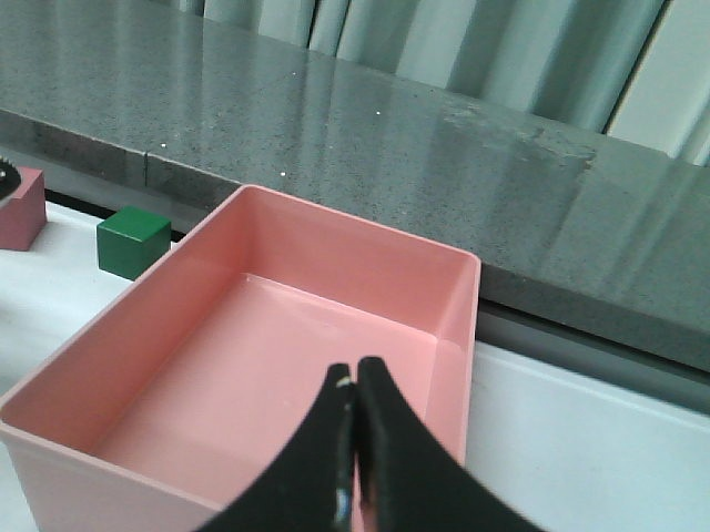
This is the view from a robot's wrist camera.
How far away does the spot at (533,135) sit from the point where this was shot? The depth of the spot at (533,135) is 89.3 cm.
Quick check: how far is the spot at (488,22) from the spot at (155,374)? Measured in 3D, the distance from the spot at (488,22) to the spot at (155,374) is 81.9 cm.
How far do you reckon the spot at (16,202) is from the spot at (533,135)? The straight-line distance between the spot at (16,202) and the spot at (533,135) is 73.0 cm.
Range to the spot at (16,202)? The distance from the camera to the spot at (16,202) comes out to 50.3 cm.
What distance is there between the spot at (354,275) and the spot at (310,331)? Between the spot at (354,275) and the spot at (310,331), the distance is 7.2 cm.
